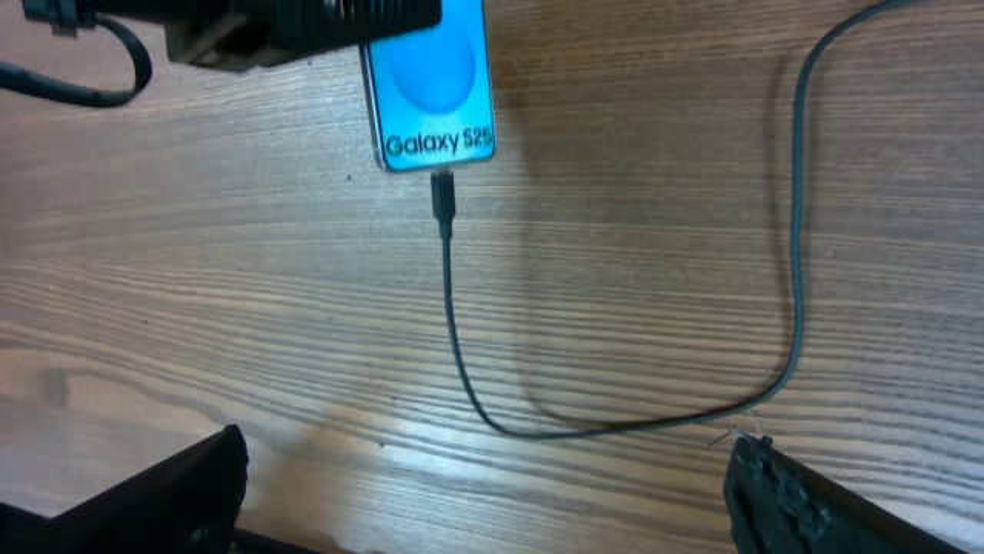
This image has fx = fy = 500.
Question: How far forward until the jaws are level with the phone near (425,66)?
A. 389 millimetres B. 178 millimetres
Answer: B

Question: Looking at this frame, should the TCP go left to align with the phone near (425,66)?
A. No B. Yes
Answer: B

